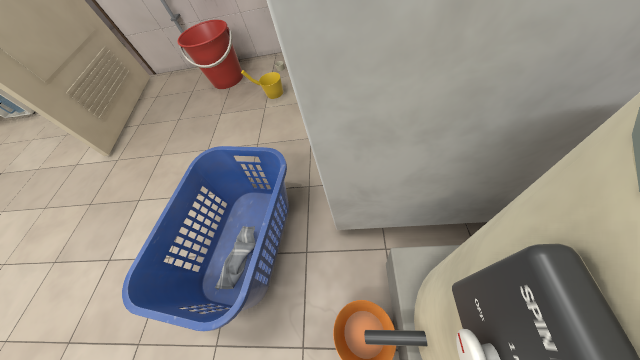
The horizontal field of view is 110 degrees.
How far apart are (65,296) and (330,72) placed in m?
1.408

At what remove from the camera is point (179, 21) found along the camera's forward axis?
157.5cm

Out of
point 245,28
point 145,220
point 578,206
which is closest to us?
point 578,206

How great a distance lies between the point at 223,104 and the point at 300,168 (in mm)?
808

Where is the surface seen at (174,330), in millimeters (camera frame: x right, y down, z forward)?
(-520, 538, 811)

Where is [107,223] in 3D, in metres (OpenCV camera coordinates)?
(-1.056, 0.216, 1.127)

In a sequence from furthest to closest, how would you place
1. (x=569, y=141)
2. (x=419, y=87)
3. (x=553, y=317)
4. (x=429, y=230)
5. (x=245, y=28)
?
(x=245, y=28)
(x=429, y=230)
(x=569, y=141)
(x=419, y=87)
(x=553, y=317)

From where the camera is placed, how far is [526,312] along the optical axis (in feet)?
0.436

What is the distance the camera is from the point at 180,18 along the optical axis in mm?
1559

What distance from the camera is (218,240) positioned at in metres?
0.967

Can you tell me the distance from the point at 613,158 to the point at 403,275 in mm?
551

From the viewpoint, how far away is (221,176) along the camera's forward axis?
3.174 ft

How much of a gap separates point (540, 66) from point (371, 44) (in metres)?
0.246

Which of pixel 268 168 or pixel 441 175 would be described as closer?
pixel 441 175

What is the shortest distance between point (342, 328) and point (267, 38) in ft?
6.026

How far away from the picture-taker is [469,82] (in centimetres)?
34.3

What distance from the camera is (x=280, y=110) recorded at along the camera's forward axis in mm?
1374

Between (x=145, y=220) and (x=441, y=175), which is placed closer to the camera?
(x=441, y=175)

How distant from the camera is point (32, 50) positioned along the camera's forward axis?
3.656ft

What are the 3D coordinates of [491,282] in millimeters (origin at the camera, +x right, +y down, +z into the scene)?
(125, 75, 166)

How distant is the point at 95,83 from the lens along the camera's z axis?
1.396 meters

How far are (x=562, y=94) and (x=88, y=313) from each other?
61.24 inches

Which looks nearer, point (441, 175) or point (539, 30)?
point (539, 30)
